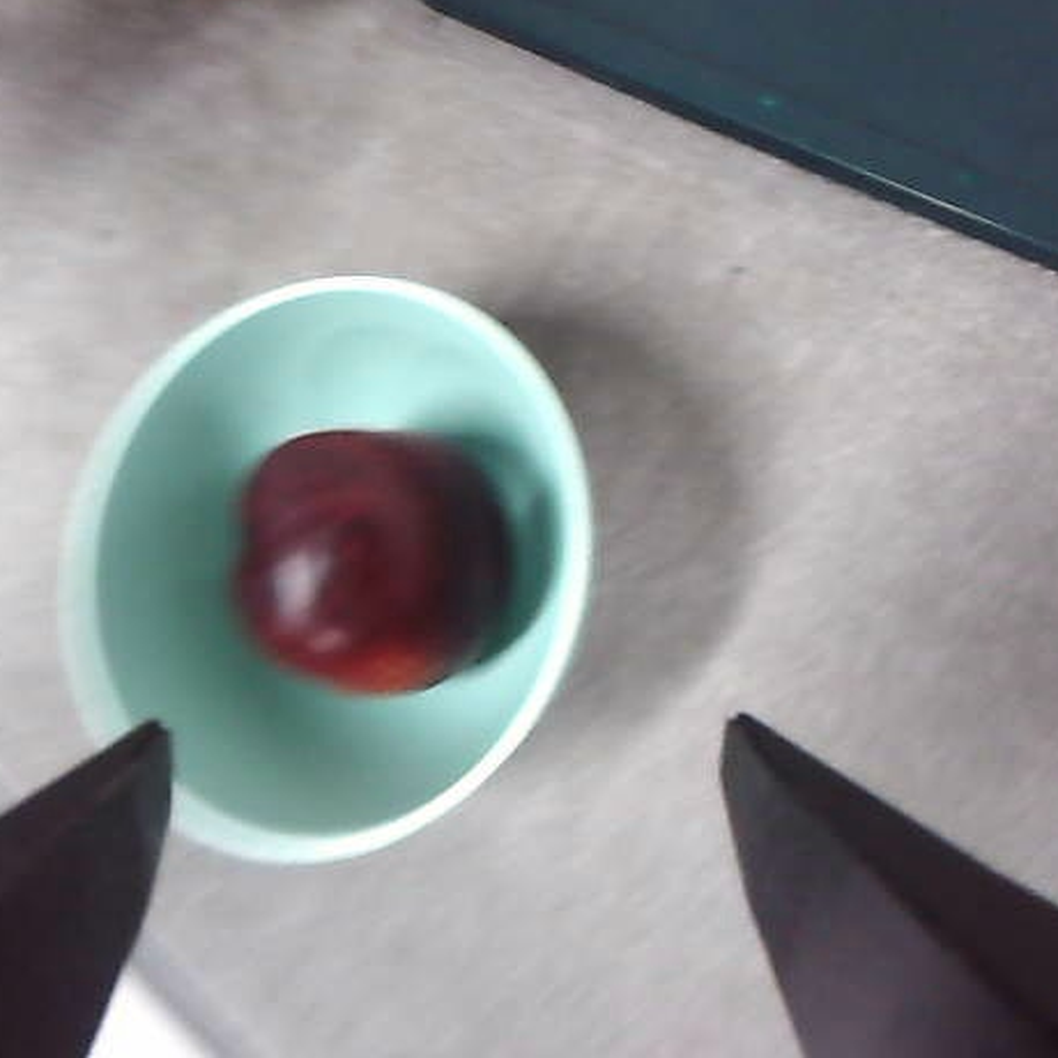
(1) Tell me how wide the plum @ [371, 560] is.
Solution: 63 mm
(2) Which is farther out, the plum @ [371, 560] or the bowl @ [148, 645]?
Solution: The bowl
